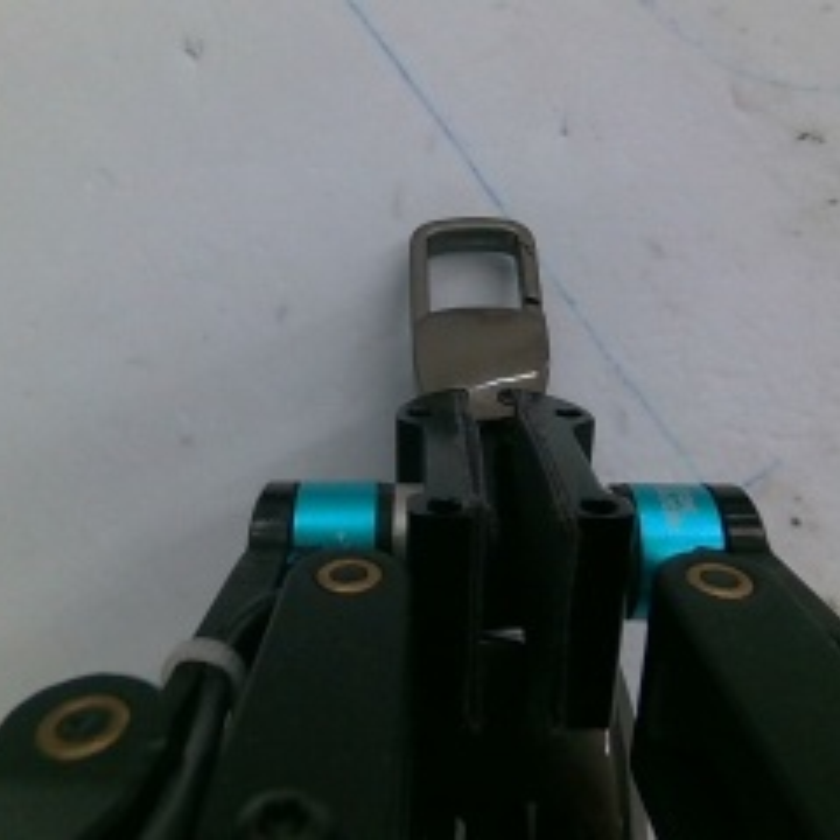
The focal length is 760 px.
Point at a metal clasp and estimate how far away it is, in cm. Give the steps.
Pixel: (477, 316)
Opposite edges: (415, 324), (540, 312)
Span in pixels = √((540 - 415)² + (324 - 312)²) = 126 px
Actual span ≈ 1.7 cm
Depth = focal length · actual span / span in pixels = 760 · 1.7 / 126 = 10.3 cm
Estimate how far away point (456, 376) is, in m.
0.10
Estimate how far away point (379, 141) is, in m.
0.14
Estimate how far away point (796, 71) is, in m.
0.15
